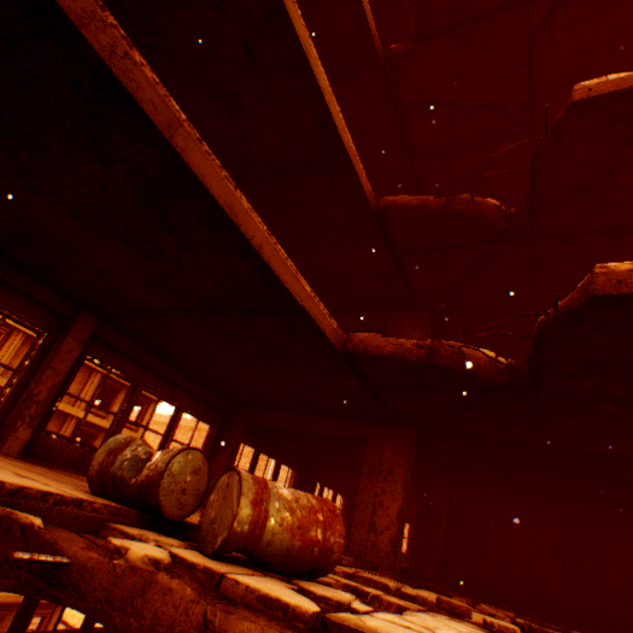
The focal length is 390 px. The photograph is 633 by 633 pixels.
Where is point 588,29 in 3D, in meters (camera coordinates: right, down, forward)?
(4.69, -4.95, 6.81)

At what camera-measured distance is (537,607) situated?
9739mm

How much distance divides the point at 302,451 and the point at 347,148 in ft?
35.4

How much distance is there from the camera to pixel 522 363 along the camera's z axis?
17.5 feet

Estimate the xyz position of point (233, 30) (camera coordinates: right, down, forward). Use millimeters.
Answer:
(-1128, -3856, 5181)

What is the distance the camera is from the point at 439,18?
7.10 meters

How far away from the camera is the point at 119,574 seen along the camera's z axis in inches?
73.3

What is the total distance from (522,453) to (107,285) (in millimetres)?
8449

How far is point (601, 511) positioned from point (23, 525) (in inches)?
505

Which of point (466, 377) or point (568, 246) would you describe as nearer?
point (466, 377)

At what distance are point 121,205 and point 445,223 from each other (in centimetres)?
552

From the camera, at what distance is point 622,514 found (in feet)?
33.0

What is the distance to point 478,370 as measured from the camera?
541 centimetres

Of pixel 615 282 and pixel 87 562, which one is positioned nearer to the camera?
pixel 87 562

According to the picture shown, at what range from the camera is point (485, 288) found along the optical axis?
28.2 feet

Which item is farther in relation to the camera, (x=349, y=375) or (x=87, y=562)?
(x=349, y=375)

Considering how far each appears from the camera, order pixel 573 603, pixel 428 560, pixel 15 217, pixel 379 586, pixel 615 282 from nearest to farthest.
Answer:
pixel 615 282
pixel 379 586
pixel 15 217
pixel 573 603
pixel 428 560

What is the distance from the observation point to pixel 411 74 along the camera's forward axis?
7.97 meters

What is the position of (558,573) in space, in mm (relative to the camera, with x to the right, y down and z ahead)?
(6115, 6496, 9940)

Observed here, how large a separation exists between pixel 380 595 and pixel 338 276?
7107mm

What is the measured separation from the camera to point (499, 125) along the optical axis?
27.8 ft

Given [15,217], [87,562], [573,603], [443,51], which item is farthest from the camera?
[573,603]

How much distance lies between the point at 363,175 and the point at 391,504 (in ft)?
20.9
